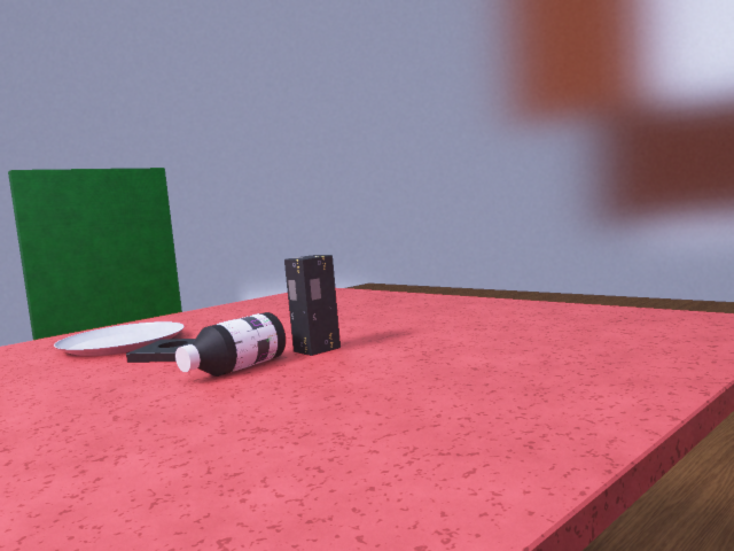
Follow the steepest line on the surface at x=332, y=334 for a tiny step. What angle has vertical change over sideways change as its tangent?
About 90 deg
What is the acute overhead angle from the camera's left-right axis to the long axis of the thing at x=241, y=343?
About 50 deg
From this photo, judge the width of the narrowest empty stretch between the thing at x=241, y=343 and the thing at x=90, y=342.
About 20 cm
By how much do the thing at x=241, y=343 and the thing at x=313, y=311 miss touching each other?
About 3 cm
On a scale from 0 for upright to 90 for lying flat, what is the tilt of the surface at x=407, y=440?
About 90 deg
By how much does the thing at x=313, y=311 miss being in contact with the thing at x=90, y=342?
About 24 cm
